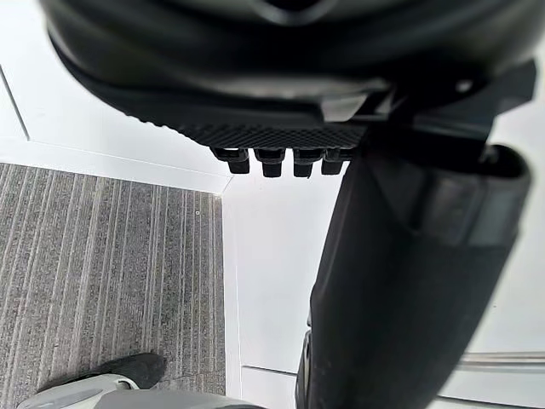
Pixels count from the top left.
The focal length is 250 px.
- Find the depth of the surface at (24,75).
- 0.370 meters
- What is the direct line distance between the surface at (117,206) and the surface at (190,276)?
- 0.231 meters
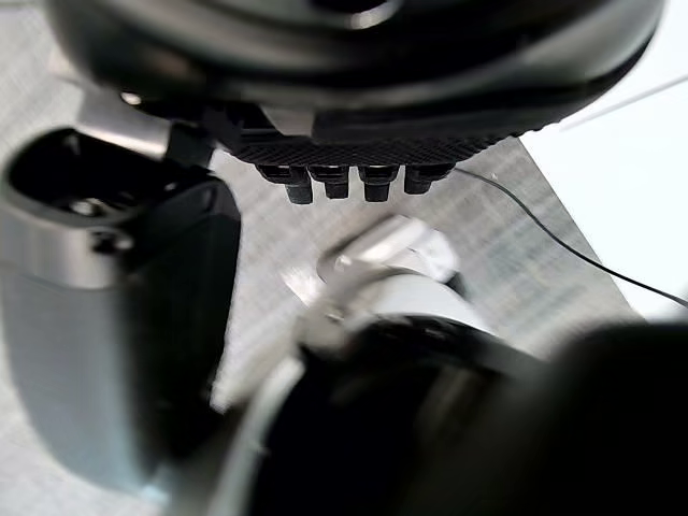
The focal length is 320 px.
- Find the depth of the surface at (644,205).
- 0.541 meters
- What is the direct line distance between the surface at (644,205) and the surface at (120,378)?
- 0.721 meters
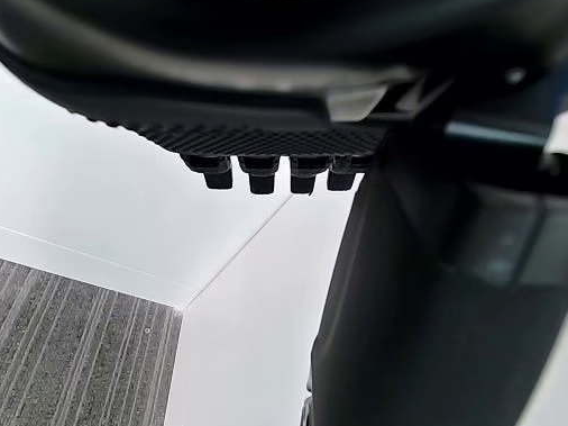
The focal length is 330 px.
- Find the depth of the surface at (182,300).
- 0.697 meters
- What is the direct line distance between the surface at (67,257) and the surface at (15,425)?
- 0.265 meters
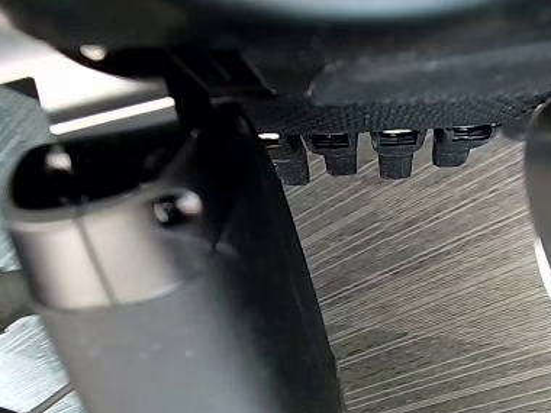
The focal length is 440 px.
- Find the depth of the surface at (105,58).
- 0.059 meters
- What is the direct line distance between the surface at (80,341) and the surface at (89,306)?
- 0.006 meters
